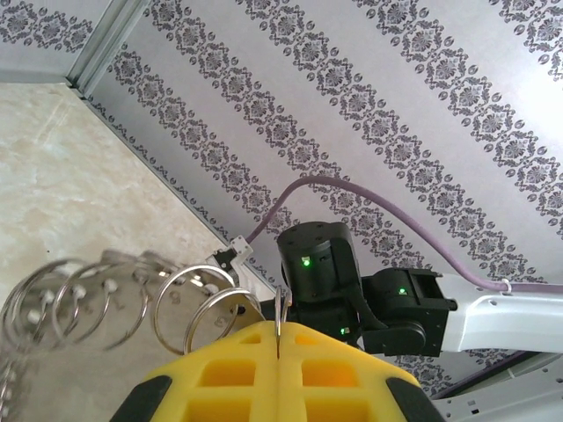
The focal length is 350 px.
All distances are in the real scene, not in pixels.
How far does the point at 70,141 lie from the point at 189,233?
0.232 metres

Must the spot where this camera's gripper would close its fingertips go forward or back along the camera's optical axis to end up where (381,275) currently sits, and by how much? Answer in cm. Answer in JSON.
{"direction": "forward", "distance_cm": 26.0}

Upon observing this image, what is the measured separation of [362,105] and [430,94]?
0.112 m

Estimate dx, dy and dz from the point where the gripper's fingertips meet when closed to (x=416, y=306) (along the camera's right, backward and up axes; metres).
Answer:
(0.124, -0.212, -0.048)

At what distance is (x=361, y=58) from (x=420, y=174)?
0.228 meters

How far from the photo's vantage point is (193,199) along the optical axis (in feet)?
2.414

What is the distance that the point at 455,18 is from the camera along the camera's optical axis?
536 millimetres

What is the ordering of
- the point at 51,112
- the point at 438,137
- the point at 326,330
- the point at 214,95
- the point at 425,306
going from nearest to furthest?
the point at 425,306
the point at 326,330
the point at 51,112
the point at 438,137
the point at 214,95

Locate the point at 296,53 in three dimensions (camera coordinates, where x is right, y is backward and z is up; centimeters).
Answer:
(3.6, -60.3, 28.1)

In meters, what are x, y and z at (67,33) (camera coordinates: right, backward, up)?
(-0.360, -0.591, 0.311)

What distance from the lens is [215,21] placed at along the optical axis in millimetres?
614

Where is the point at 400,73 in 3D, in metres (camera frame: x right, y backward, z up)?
(0.210, -0.577, 0.236)

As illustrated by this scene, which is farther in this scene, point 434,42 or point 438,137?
point 438,137

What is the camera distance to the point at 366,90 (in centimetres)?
59.8

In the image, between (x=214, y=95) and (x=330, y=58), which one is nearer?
(x=330, y=58)

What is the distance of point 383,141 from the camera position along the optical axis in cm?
61.9

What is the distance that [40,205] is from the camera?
41.5 centimetres

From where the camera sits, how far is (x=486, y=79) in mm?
553

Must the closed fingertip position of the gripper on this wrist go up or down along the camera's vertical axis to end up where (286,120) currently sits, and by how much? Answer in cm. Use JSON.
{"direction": "up", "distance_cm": 20.9}

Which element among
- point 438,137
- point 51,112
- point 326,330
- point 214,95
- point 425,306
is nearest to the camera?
point 425,306

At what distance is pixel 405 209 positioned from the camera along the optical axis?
0.649 meters

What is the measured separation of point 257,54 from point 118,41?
275mm

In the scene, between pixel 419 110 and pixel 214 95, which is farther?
pixel 214 95

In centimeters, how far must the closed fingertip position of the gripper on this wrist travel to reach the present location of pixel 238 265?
29.7

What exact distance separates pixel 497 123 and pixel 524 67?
89mm

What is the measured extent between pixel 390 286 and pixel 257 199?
0.411 metres

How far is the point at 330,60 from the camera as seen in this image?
59.5cm
